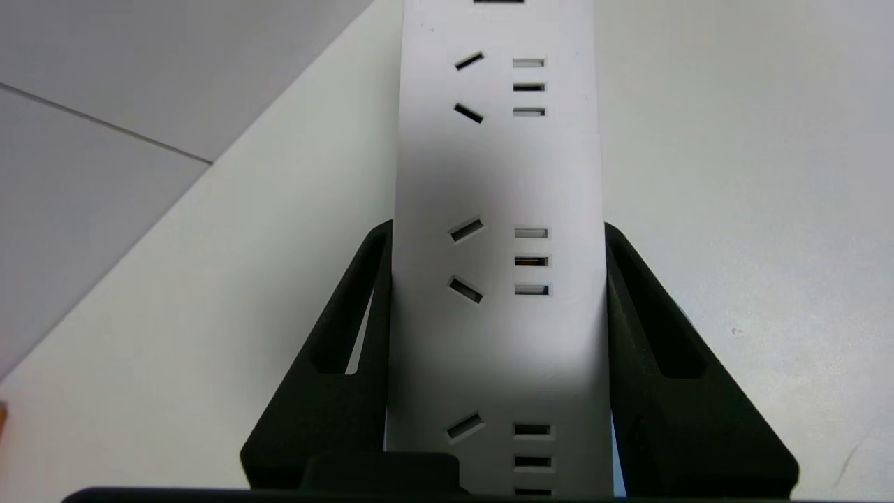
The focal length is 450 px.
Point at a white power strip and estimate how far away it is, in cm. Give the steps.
Location: (498, 393)
Edge pixels: (393, 249), (603, 249)
Size in pixels = 603 - 393 = 210 px
True size: about 5.1 cm
Distance = focal length * true size / size in pixels = 450 * 5.1 / 210 = 10.9 cm
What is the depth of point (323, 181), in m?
0.349
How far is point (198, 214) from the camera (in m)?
0.383
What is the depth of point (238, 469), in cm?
33.8
